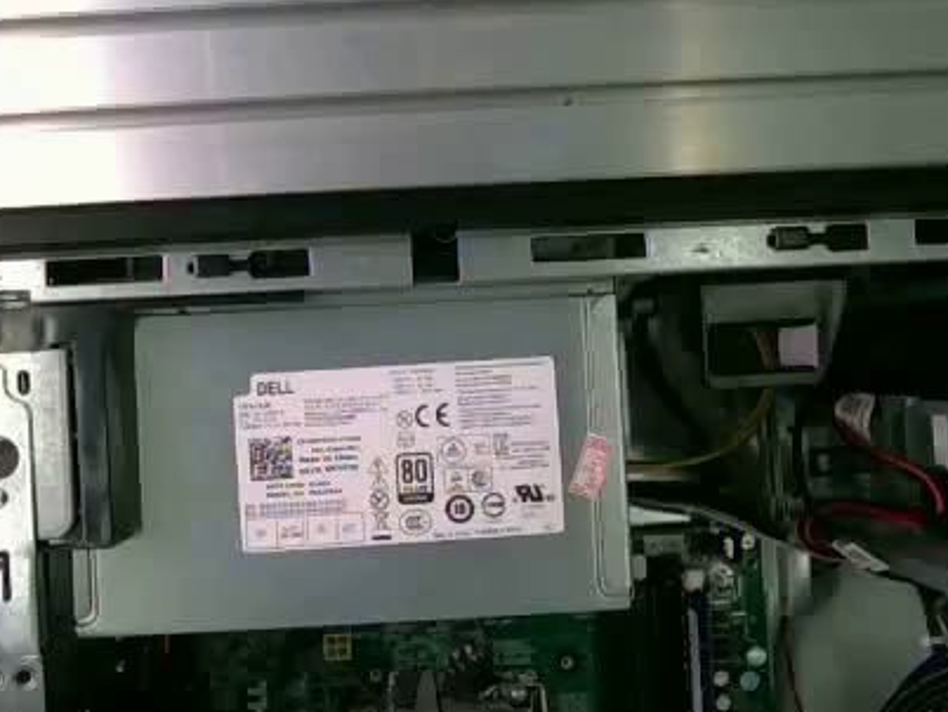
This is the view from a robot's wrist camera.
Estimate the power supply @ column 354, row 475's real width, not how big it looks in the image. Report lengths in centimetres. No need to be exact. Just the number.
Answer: 8
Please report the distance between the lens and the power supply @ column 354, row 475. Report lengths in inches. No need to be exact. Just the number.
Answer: 9
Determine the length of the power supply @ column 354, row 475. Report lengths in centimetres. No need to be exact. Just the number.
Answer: 11
